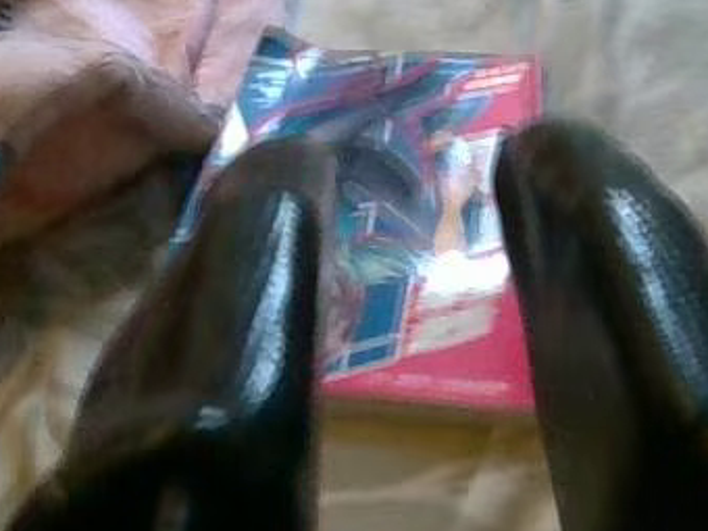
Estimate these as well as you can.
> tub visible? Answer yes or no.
No
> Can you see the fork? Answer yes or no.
No
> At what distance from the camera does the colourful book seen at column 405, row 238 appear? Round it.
33 centimeters
